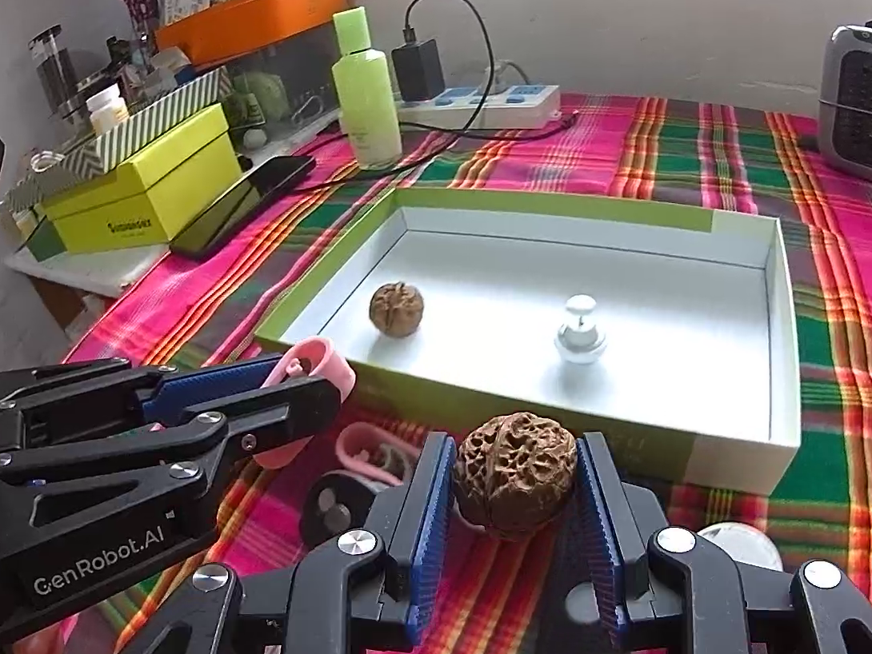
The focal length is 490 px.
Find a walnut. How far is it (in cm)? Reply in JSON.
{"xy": [514, 473], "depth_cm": 10.0}
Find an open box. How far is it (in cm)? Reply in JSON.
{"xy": [781, 339], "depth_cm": 19.7}
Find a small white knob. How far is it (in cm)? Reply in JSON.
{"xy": [579, 332], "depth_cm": 21.5}
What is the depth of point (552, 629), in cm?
12.5
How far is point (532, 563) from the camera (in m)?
0.162
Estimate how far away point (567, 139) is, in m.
0.429
